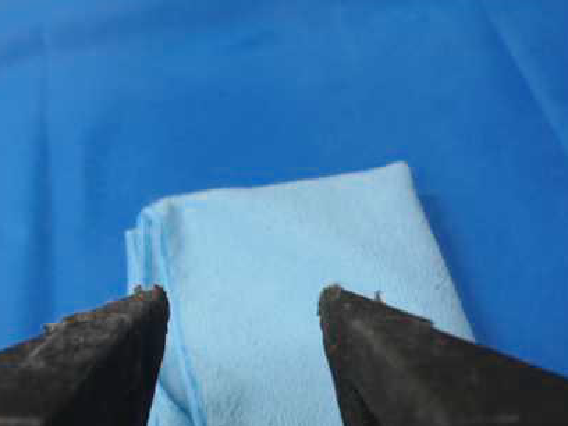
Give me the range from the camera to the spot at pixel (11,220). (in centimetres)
It's roughly 47.9 centimetres from the lens.
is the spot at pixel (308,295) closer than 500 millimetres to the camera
Yes.
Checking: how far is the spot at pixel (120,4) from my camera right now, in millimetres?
Somewhere near 617 millimetres.
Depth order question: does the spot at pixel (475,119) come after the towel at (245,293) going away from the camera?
Yes.
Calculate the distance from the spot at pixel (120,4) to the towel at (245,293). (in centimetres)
approx 28.9 centimetres
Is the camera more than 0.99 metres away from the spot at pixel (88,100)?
No.
